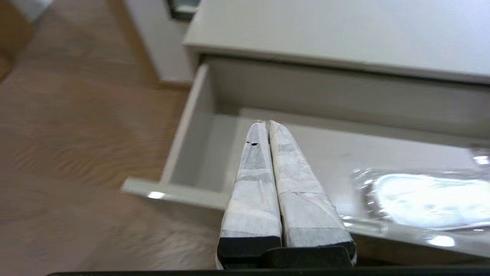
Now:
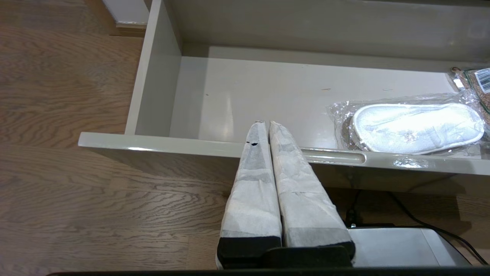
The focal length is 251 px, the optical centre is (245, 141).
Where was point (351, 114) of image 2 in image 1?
[371, 181]
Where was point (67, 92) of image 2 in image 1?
[107, 135]
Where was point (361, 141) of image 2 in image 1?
[382, 209]
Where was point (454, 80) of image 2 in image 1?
[477, 157]
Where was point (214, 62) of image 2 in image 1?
[243, 122]
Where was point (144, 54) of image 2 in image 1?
[186, 113]
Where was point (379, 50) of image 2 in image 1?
[399, 123]
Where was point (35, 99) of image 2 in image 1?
[79, 138]
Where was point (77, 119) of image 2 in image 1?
[111, 159]
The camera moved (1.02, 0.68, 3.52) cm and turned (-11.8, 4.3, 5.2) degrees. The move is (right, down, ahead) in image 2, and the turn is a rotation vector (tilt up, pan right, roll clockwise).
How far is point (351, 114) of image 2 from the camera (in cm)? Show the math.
Same point in image 1: (371, 181)
Lens distortion: small
With the camera's turn undone = (371, 181) rotated by (11.8, -4.3, -5.2) degrees = (348, 118)
Disparity in y = 118 - 114 = 4 px, too small to triangulate
Depth ≈ 54.4 cm
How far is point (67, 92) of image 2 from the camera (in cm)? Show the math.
Same point in image 1: (107, 135)
Lens distortion: small
With the camera's turn undone = (107, 135) rotated by (11.8, -4.3, -5.2) degrees = (76, 95)
Disparity in x = 76 - 67 = 9 px, too small to triangulate
Depth ≈ 99.7 cm
